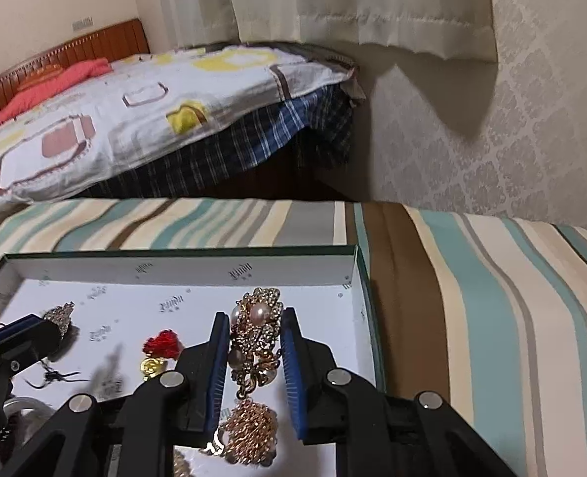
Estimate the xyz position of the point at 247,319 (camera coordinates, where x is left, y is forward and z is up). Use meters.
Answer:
(0.019, 0.124, -0.034)

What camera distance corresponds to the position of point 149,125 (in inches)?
20.89

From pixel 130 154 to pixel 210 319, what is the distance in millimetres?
462

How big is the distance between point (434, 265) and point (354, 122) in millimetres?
725

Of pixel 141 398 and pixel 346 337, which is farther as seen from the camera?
pixel 346 337

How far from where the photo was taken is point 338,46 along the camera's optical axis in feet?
2.32

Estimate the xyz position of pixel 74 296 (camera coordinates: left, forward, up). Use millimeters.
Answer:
(181, 201, -48)

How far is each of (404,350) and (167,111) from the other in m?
0.61

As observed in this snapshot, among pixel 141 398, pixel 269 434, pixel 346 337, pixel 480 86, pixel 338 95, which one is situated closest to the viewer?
pixel 141 398

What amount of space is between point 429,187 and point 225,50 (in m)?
0.79

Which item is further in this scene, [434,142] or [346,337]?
[434,142]

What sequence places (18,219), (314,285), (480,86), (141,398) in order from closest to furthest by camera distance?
(141,398)
(314,285)
(18,219)
(480,86)

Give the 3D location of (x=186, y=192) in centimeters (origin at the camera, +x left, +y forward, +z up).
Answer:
(23.7, 64.5, 10.4)

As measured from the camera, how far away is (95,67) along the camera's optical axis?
1435 millimetres

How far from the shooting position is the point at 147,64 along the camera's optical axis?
1.16 m

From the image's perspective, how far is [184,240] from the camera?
242mm

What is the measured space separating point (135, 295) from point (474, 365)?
9.40 inches

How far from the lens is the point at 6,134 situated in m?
0.67

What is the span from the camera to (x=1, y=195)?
0.37 meters

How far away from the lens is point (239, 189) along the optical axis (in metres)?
0.73

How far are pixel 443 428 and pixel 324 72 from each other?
776mm

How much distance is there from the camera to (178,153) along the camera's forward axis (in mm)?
578

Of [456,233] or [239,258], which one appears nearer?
[239,258]
